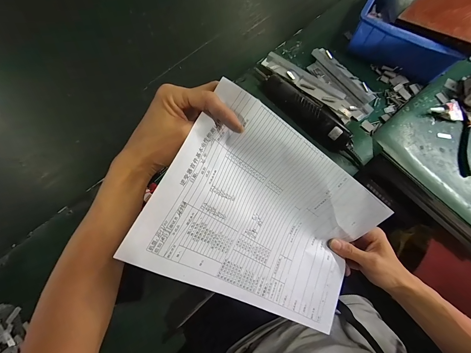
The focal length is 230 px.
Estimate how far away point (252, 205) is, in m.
0.26
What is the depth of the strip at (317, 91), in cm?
46.4
